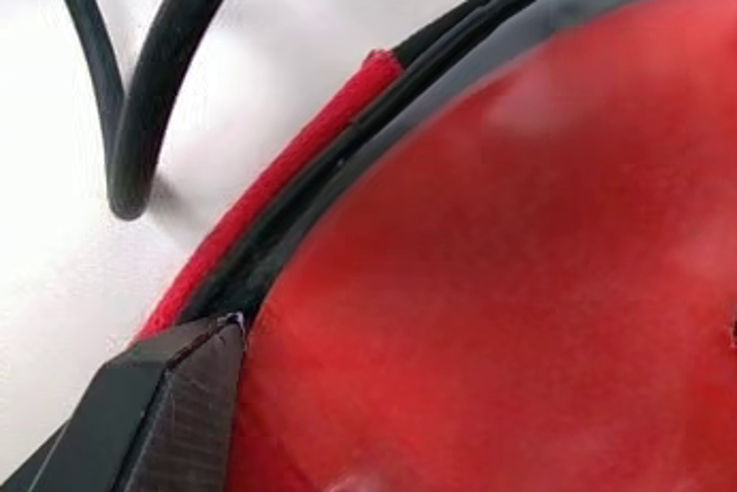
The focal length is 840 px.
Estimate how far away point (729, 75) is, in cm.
11.8
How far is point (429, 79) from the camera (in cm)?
11.2
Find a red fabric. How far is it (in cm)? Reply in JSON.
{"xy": [378, 73], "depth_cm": 10.9}
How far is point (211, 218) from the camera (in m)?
0.12
